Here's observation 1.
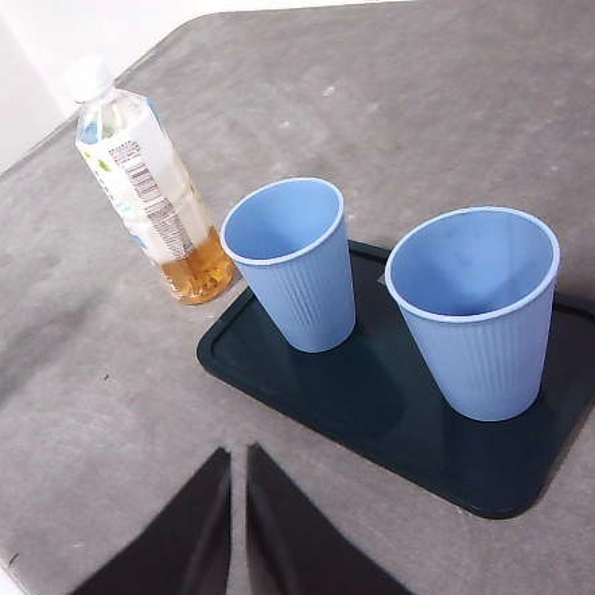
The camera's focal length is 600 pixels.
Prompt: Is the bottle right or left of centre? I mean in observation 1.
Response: left

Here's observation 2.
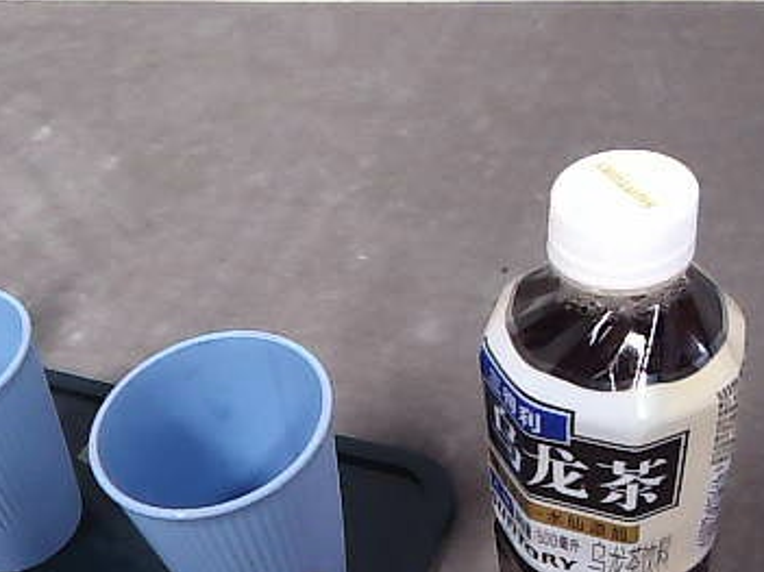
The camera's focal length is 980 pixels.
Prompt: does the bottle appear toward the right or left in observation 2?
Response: right

